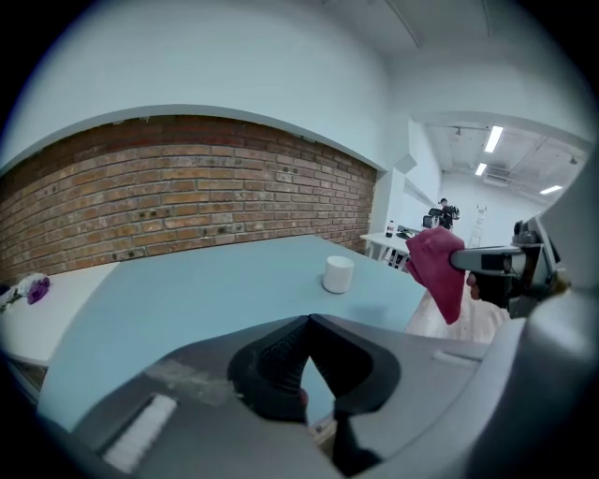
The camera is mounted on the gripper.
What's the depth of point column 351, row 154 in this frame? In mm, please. 972 mm.
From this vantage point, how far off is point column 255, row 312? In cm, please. 32.0 cm.
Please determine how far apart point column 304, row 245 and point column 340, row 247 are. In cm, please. 20.9 cm.
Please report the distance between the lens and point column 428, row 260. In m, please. 0.179 m.
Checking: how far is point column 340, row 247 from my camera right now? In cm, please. 81.1 cm.
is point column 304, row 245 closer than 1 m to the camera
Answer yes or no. Yes.
